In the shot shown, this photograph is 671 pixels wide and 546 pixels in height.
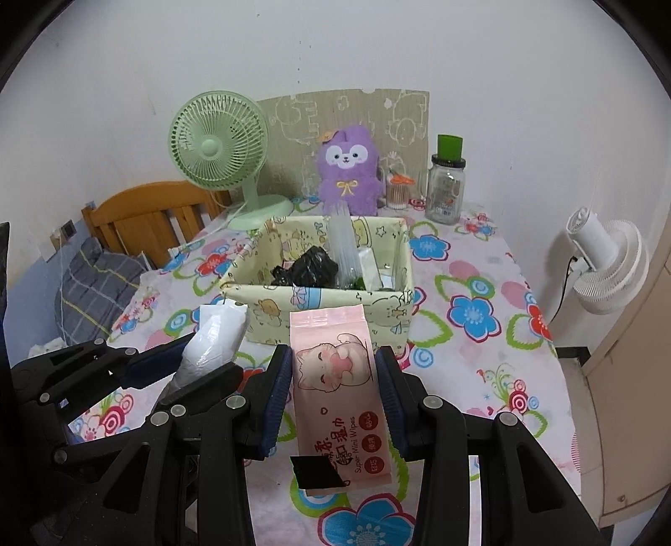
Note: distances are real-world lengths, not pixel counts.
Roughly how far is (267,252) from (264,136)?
0.243m

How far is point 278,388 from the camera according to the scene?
0.291ft

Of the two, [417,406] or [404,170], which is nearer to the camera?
[417,406]

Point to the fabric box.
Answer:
(323, 294)

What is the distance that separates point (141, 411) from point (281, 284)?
25.1 cm

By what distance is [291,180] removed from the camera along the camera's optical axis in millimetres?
649

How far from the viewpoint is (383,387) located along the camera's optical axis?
0.099 m

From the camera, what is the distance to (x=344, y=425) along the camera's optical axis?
10.0cm

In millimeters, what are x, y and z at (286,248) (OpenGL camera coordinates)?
(-70, 59, -381)

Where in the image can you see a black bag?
(308, 267)

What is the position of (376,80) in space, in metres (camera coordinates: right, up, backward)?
(0.096, 0.466, -0.439)

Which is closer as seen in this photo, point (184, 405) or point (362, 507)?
point (184, 405)

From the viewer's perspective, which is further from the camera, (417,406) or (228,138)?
(228,138)

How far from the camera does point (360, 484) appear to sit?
8.7 cm

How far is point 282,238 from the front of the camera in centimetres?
37.2

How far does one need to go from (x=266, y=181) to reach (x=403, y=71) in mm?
464

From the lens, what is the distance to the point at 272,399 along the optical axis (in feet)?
0.264

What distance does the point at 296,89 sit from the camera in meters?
0.480

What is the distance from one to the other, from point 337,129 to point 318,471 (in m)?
0.639
